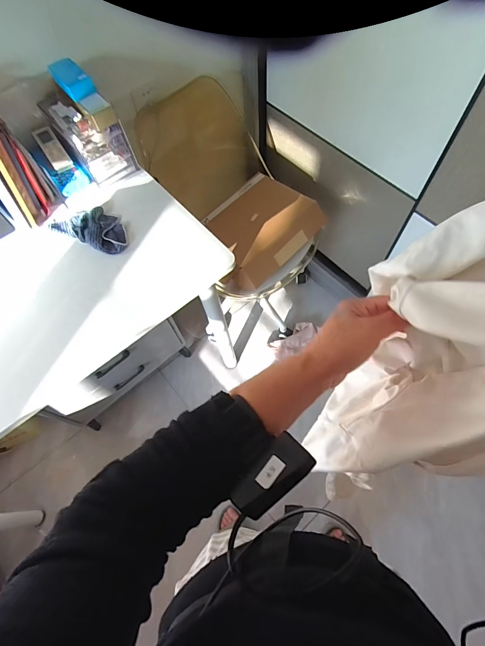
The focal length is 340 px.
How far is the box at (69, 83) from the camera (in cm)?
73.3
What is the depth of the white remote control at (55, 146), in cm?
82.0
